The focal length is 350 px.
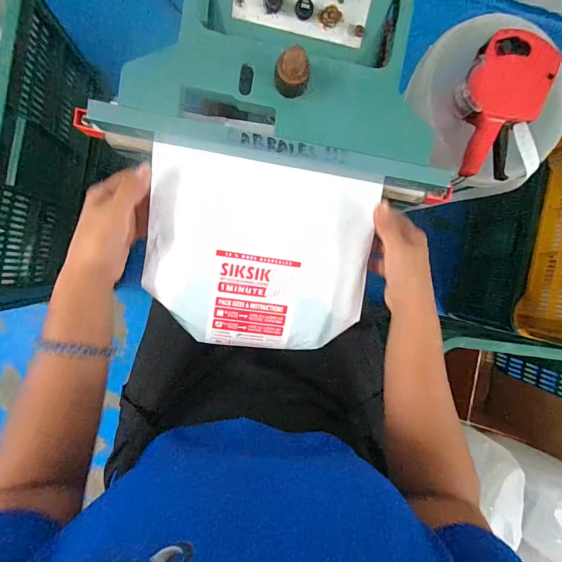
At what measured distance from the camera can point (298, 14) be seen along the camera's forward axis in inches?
13.62

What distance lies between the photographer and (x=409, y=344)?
0.37 m

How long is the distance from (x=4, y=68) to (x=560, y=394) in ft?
3.46

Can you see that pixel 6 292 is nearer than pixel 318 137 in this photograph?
No

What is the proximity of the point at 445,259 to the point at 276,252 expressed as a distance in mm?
867

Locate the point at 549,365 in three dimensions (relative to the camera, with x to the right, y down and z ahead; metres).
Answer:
(0.548, 0.174, 0.717)

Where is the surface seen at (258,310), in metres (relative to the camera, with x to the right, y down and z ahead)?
(-0.025, 0.034, 0.403)

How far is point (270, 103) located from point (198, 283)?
0.20 metres

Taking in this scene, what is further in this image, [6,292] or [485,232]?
[485,232]

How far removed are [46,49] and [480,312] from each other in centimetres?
110.0

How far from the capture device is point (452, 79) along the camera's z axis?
0.56 m

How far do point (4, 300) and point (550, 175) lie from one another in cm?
114.0

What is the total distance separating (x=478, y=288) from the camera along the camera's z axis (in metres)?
0.99

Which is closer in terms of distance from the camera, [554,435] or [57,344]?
[57,344]

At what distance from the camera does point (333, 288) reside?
413 millimetres

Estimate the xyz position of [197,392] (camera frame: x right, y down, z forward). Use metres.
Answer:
(-0.101, 0.136, 0.429)

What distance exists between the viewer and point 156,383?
0.46 m

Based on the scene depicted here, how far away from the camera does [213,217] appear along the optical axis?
1.266ft

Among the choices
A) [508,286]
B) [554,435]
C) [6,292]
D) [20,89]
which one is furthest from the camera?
[508,286]

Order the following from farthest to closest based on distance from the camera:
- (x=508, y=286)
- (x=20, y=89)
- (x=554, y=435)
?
(x=508, y=286) → (x=554, y=435) → (x=20, y=89)

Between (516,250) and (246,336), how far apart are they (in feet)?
2.69

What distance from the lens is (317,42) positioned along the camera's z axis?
1.180ft

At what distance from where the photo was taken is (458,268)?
1.06 m
